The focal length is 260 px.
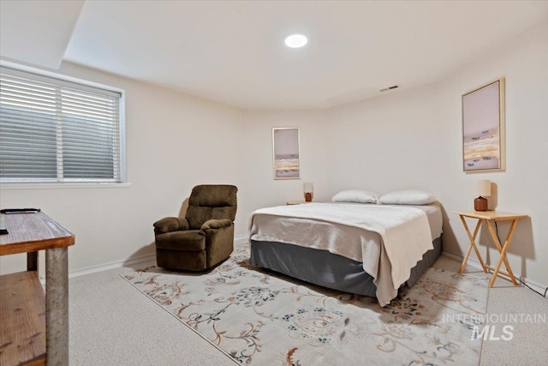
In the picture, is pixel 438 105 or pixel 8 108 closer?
pixel 8 108

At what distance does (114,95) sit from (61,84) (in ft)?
1.78

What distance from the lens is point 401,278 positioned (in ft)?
6.86

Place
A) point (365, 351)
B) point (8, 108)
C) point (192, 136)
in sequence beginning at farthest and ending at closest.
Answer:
point (192, 136), point (8, 108), point (365, 351)

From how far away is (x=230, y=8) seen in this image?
2.08m

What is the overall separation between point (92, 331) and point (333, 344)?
1.65 m

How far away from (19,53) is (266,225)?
272 cm

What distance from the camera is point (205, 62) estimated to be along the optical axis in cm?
298

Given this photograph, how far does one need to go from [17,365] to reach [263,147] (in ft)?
14.5

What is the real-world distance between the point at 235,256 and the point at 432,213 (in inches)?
102

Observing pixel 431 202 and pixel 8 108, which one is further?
pixel 431 202

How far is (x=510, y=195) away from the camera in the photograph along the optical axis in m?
2.66

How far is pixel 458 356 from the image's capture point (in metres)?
1.49

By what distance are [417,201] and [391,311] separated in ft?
6.29

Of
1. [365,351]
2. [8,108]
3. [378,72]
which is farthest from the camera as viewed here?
[378,72]

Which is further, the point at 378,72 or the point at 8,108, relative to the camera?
the point at 378,72

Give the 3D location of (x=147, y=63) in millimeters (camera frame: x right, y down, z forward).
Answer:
(-1458, -1374, 2975)

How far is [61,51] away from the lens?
2207 mm

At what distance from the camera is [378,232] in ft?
6.62

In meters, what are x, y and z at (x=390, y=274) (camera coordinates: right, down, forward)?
(0.91, 0.71, 2.01)

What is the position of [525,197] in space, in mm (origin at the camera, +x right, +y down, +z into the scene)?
(2447, 142, 2510)

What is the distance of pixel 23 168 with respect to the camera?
273 cm

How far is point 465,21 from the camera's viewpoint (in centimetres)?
230
